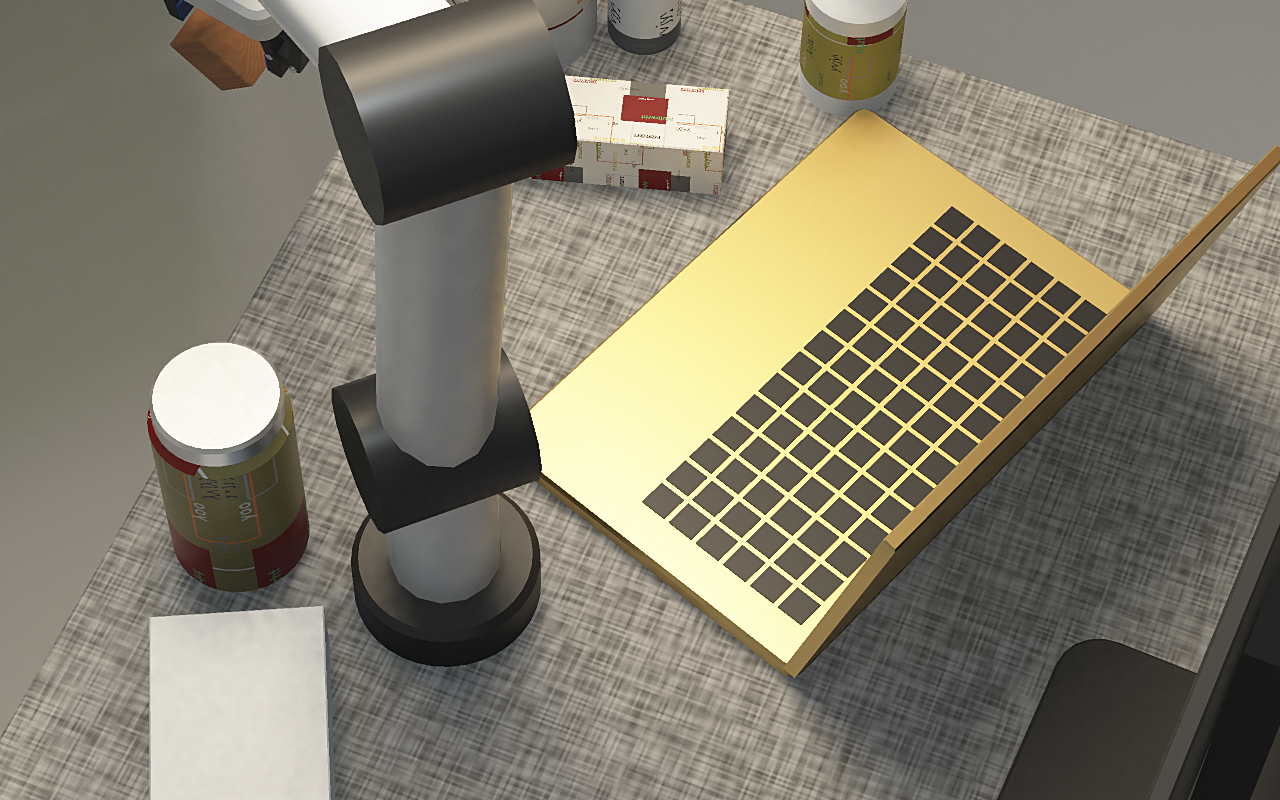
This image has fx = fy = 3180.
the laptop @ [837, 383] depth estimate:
173 cm
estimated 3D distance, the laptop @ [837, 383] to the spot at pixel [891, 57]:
21 cm
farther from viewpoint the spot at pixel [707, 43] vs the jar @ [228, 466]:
The spot at pixel [707, 43]
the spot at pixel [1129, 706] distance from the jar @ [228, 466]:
47 cm
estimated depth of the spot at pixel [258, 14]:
165 cm
